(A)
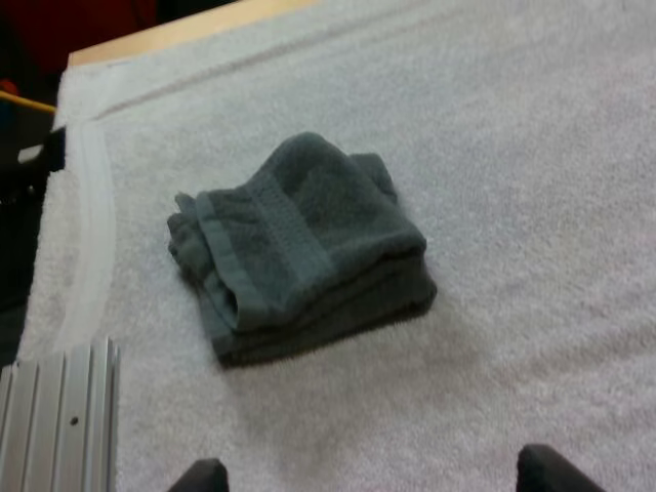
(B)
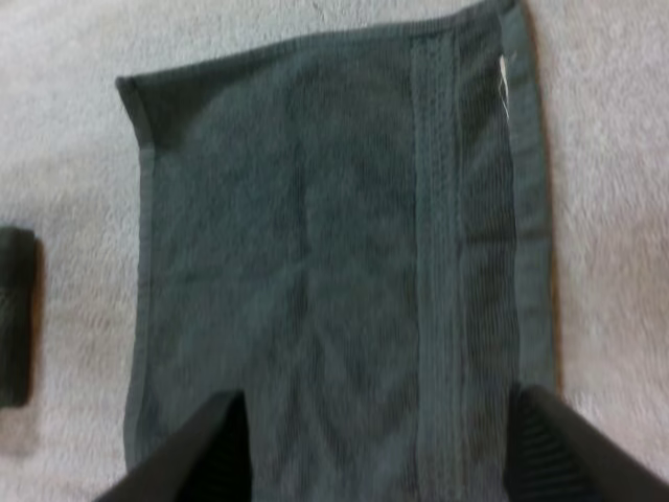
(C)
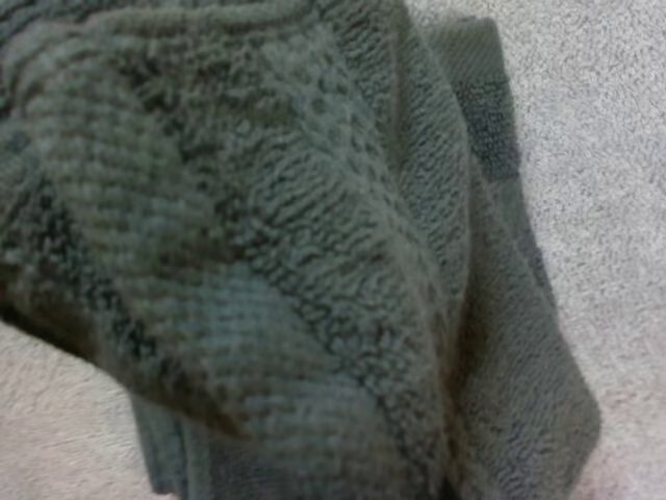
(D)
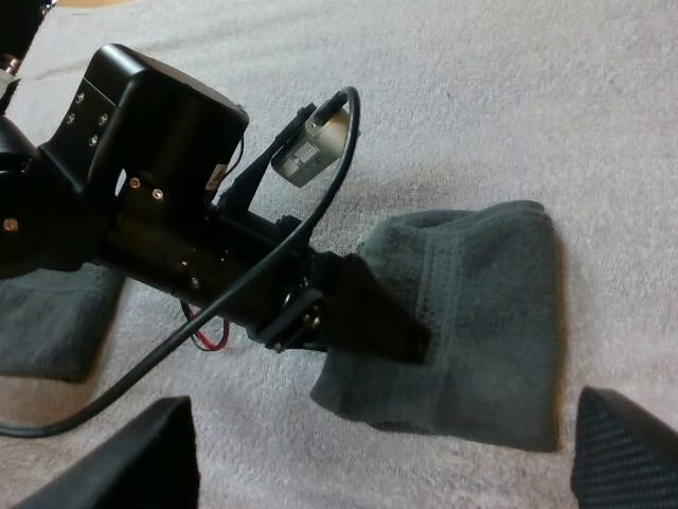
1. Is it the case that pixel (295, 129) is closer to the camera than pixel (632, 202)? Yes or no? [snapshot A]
no
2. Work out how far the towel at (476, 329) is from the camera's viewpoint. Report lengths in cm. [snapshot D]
about 38.8 centimetres
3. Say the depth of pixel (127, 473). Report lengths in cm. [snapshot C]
about 22.5 centimetres
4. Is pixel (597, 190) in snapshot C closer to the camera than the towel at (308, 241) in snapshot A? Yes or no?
yes
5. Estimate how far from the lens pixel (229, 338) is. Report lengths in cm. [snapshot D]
about 46.5 centimetres
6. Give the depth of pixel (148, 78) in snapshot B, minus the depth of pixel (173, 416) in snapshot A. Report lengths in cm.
6.7 centimetres
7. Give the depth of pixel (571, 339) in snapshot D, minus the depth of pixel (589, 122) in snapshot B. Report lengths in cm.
6.6 centimetres
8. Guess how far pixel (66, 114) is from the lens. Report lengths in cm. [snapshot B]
about 48.0 centimetres
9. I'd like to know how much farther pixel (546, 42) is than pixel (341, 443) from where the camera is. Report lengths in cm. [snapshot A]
about 13.4 centimetres
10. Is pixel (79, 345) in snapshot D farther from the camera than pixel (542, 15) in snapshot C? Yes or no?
yes
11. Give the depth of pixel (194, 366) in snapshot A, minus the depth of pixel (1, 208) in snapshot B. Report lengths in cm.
-12.6 centimetres
